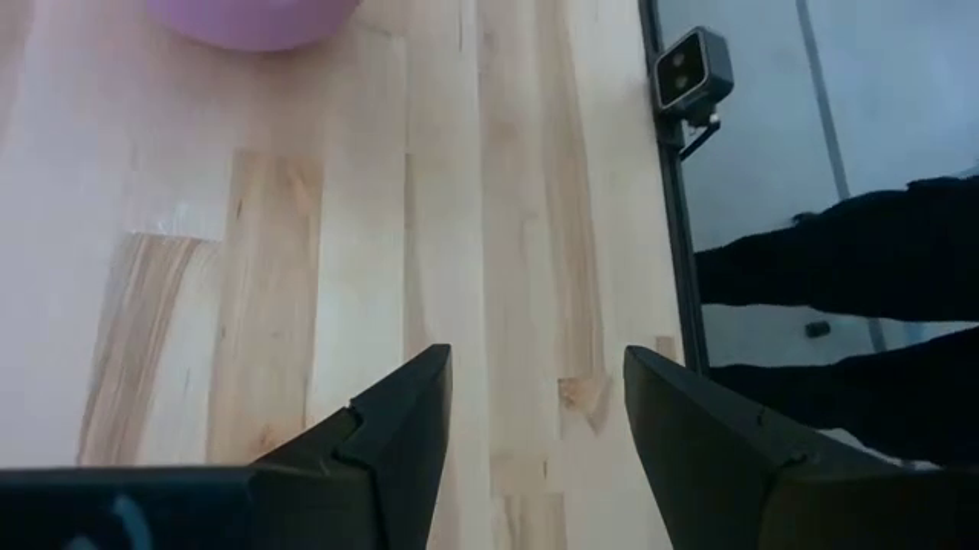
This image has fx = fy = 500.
Question: gap between jaw tips and the pink bowl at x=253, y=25 (centimeters)?
Answer: 19.5 centimeters from the fingertips.

